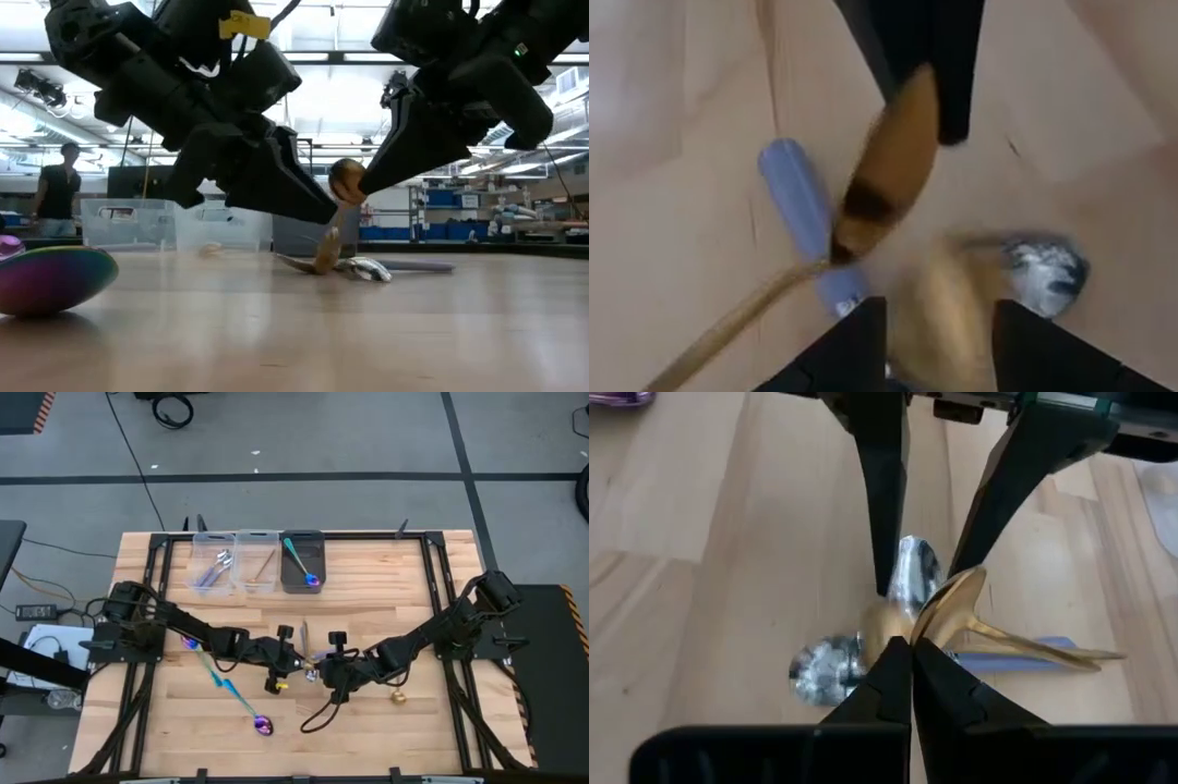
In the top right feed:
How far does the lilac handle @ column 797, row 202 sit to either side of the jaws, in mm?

left by 47 mm

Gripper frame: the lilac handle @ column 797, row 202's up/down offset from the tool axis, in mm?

up by 4 mm

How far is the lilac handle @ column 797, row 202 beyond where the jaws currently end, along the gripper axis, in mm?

83 mm

